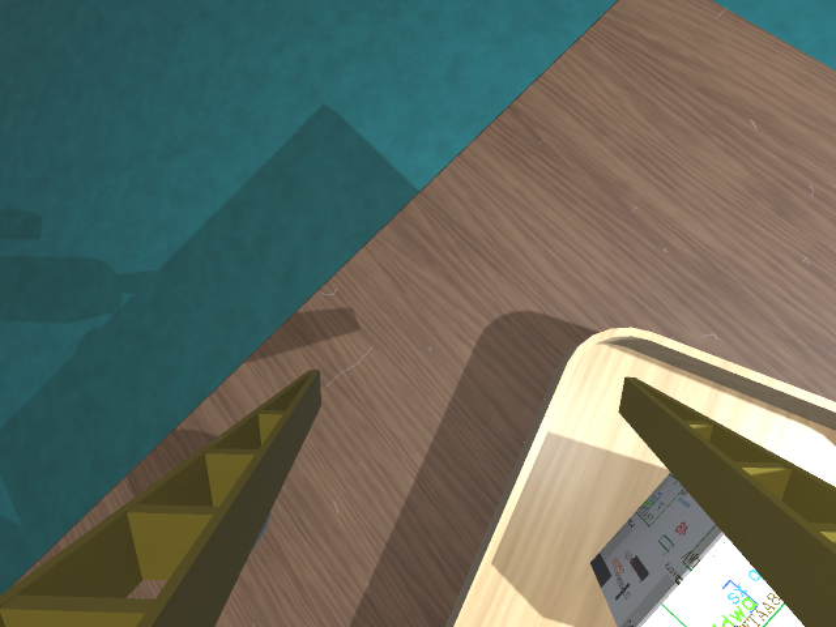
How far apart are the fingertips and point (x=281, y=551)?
22.2 centimeters
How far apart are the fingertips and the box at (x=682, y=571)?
11.8 centimeters
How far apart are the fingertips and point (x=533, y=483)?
14.0 centimeters
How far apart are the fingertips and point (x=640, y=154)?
22.1 centimeters
